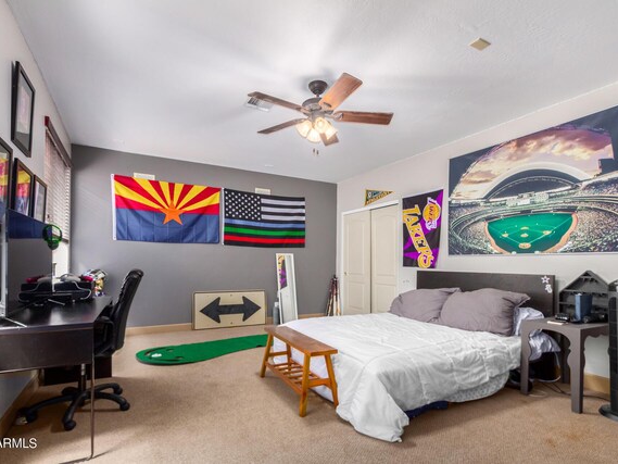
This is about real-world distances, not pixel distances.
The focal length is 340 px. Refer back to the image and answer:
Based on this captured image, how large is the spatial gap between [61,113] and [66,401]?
2.88 meters

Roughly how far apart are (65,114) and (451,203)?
177 inches

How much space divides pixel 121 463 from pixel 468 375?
2376 mm

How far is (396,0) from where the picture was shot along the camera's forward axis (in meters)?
2.00

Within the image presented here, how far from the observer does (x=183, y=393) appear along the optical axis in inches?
112

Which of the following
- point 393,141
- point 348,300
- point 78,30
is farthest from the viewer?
point 348,300

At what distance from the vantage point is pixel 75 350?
1844 mm

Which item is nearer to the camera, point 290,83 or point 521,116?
point 290,83

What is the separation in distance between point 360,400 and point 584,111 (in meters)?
3.20

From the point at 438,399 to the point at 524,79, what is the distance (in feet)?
8.64

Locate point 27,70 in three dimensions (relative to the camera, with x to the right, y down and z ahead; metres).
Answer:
(-2.05, -1.18, 2.50)

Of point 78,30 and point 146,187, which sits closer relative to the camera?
point 78,30

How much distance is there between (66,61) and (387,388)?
3.35m

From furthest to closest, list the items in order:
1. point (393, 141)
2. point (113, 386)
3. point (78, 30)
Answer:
point (393, 141), point (113, 386), point (78, 30)

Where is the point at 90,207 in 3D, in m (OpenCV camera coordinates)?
(-3.00, -0.35, 4.73)

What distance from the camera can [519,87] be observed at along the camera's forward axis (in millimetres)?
2983

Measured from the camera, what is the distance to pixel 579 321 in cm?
279

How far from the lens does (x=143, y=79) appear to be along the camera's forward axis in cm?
288

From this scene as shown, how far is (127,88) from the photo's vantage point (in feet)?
9.99

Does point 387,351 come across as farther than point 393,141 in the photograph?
No

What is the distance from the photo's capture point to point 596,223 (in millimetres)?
2994

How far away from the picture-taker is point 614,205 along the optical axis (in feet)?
9.50

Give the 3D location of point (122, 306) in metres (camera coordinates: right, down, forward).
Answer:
(-1.40, 0.56, 2.57)
